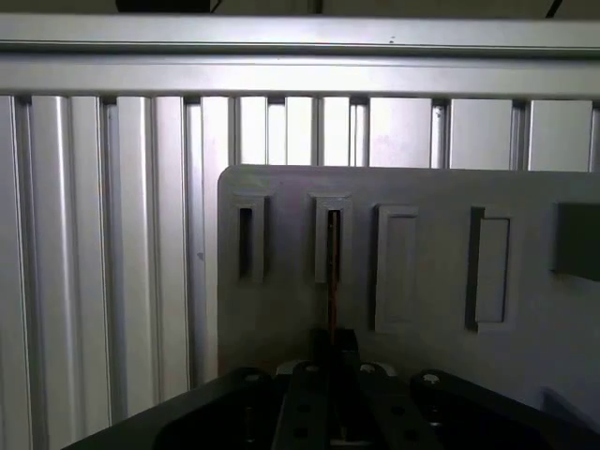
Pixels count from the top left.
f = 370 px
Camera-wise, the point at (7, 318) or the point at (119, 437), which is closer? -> the point at (119, 437)
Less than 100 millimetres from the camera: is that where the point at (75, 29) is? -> no
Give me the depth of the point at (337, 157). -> approximately 176 millimetres
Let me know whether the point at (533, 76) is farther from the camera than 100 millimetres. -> yes
